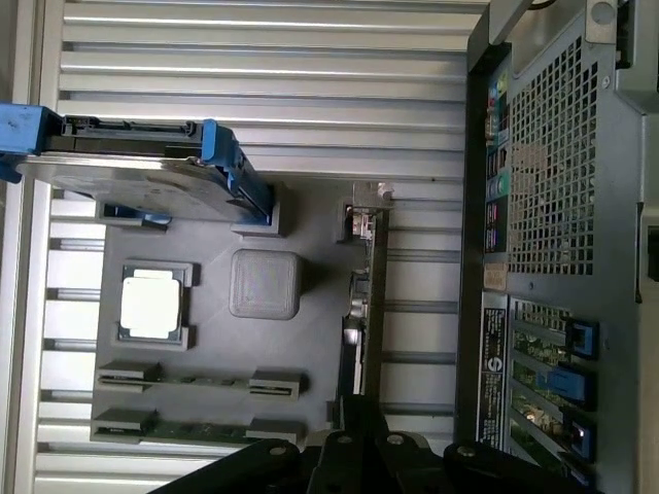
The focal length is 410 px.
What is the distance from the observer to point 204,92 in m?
0.33

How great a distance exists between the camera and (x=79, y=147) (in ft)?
0.53

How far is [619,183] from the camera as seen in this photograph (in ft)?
0.51

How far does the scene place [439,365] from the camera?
0.31 meters

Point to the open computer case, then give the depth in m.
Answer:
(556, 154), 0.207 m

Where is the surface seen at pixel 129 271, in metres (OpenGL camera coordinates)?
(-0.149, -0.014, -0.301)

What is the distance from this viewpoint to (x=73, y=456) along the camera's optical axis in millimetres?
314

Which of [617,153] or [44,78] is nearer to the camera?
[617,153]

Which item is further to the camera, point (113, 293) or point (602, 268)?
point (113, 293)

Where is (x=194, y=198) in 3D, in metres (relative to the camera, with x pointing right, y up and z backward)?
(-0.074, 0.029, -0.222)

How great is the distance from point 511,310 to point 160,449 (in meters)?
0.29

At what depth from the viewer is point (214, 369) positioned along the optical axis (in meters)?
0.31

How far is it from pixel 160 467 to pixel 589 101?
366mm

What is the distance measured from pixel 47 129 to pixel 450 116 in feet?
0.89

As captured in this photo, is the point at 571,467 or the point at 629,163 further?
the point at 571,467

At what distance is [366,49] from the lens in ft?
1.06

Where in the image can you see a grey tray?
(207,339)

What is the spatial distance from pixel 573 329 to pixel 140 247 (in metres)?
0.29

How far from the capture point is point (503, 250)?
10.45 inches
